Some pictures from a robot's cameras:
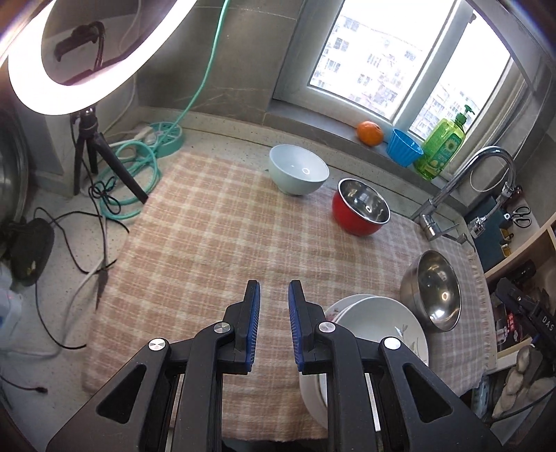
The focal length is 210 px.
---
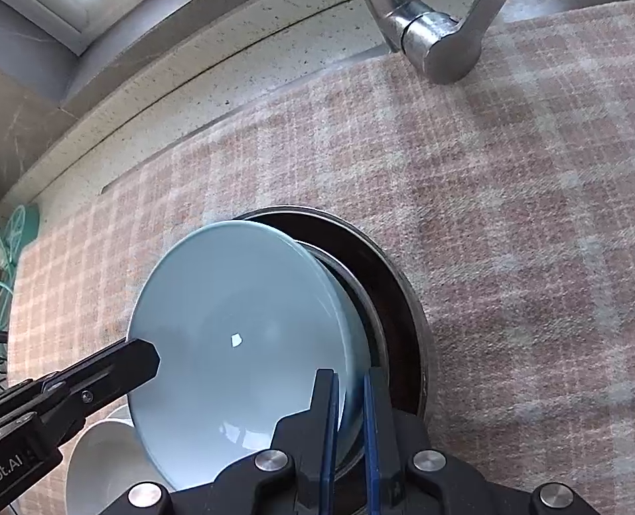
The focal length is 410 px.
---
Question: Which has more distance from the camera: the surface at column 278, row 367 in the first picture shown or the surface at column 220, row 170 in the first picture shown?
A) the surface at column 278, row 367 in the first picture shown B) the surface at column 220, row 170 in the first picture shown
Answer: B) the surface at column 220, row 170 in the first picture shown

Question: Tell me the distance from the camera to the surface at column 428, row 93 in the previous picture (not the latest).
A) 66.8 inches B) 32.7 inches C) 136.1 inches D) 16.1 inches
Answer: D) 16.1 inches

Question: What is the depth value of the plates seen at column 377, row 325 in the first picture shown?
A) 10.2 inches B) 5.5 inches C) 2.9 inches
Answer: A) 10.2 inches

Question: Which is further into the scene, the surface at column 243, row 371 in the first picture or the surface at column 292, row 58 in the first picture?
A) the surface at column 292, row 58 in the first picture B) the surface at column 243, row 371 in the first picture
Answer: A) the surface at column 292, row 58 in the first picture

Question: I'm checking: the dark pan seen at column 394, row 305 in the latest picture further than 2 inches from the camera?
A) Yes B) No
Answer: A) Yes

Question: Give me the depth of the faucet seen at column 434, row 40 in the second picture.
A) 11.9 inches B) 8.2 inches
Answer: B) 8.2 inches

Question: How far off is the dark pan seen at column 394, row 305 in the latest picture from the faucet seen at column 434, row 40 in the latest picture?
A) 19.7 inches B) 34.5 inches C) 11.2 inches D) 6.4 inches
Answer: D) 6.4 inches

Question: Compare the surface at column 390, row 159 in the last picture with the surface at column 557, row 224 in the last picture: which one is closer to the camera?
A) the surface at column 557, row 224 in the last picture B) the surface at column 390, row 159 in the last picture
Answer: A) the surface at column 557, row 224 in the last picture

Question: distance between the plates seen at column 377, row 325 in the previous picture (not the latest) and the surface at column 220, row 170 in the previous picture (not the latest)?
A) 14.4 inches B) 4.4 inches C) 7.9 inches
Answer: A) 14.4 inches

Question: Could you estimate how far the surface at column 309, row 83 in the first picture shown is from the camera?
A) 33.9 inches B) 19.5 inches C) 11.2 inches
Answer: B) 19.5 inches

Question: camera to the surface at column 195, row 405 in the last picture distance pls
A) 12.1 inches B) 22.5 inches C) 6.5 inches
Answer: C) 6.5 inches

